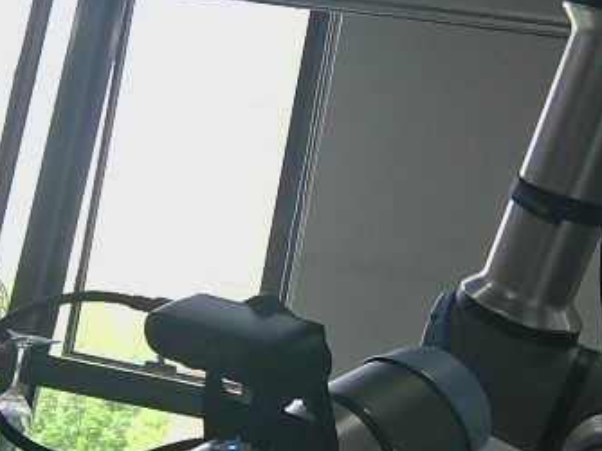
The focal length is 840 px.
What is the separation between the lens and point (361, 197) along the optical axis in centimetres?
252.9

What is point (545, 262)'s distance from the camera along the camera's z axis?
26.54 inches

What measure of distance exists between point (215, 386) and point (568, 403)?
1.231 ft

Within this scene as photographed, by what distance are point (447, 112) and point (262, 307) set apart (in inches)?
88.48

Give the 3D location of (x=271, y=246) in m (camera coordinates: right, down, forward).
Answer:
(-0.103, 0.071, 2.889)

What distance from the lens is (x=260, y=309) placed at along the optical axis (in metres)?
0.381

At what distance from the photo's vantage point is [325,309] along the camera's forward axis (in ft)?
8.151

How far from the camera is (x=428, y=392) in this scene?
18.27 inches

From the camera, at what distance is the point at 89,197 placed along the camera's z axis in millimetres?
3077

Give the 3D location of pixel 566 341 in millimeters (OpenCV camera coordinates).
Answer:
(207, 91, 683)

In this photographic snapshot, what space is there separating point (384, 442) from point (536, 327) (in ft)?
0.939

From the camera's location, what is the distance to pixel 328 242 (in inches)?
98.97

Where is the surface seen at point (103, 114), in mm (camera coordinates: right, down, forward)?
(-738, -415, 3075)

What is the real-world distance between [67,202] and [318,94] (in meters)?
1.005

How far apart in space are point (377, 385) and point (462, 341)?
0.841 feet

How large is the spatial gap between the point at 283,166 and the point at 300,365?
261.4 centimetres

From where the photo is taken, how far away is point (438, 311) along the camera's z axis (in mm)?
741

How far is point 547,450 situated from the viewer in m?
0.692
